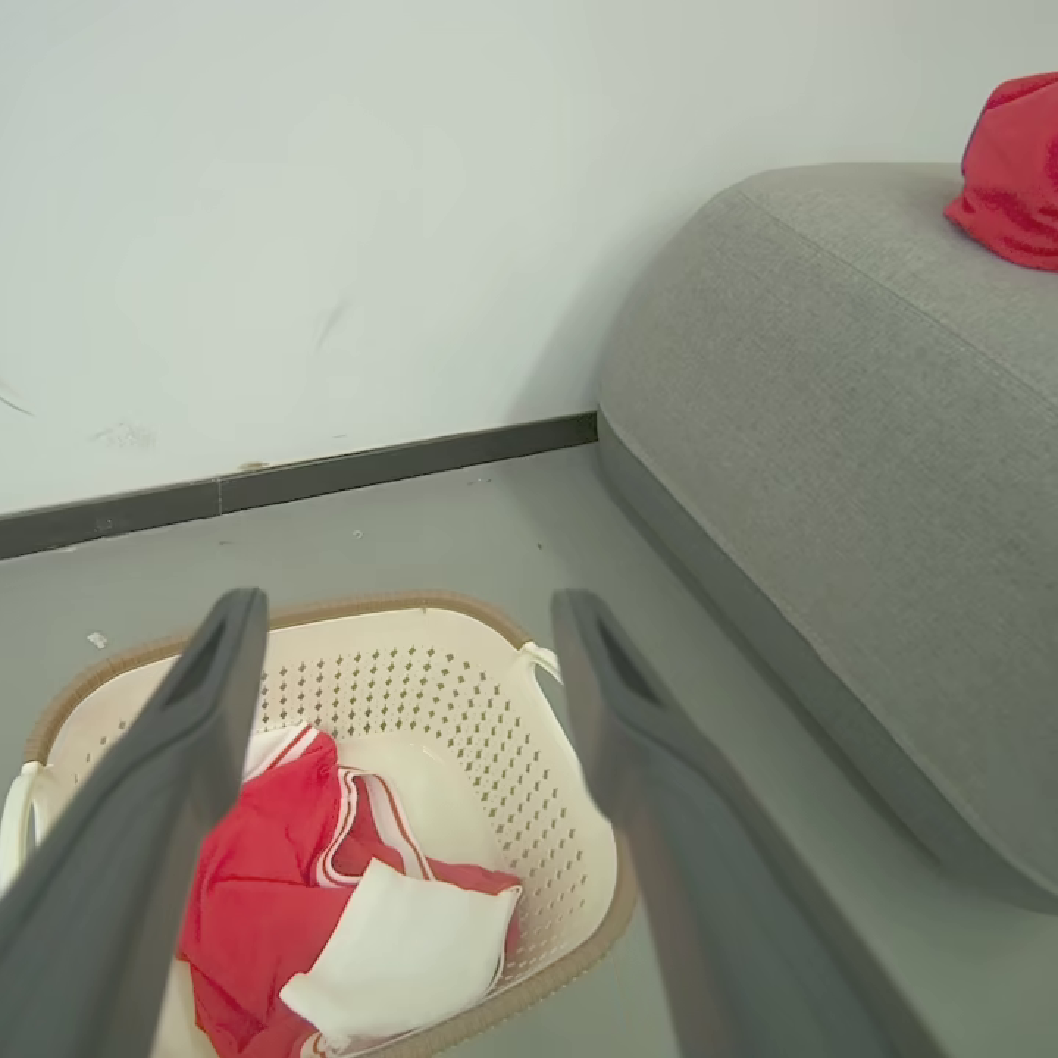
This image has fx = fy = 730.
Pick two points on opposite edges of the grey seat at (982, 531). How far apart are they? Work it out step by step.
Physical size ≈ 42.5 cm
Opposite edges: (982, 247), (982, 883)
Size in pixels = 883 - 247 = 636 px
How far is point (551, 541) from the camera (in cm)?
73.8
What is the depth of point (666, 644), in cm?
66.9
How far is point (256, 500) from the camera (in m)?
0.709
